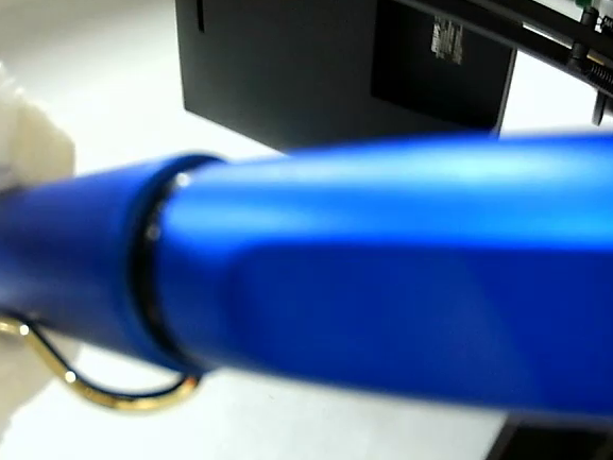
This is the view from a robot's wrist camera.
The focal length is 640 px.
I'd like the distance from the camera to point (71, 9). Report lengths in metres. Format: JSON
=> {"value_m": 0.698}
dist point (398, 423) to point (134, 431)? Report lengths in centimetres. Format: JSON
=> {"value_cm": 15.2}
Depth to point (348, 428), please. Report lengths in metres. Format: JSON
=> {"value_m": 0.342}
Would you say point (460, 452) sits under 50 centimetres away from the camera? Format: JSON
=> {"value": true}
